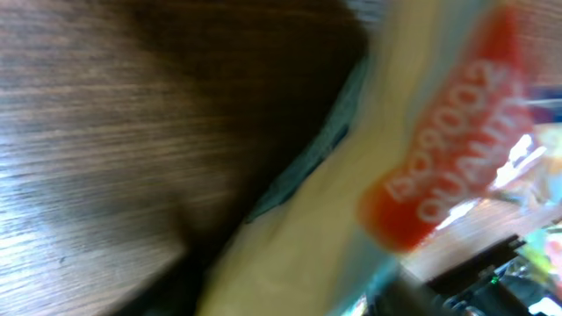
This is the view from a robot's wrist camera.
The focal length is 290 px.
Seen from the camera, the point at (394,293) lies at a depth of 2.4 in.
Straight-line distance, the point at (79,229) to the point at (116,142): 1.1 in.
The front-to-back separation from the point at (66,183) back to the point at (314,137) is 0.9 in.
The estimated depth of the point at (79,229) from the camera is 2.8 in.
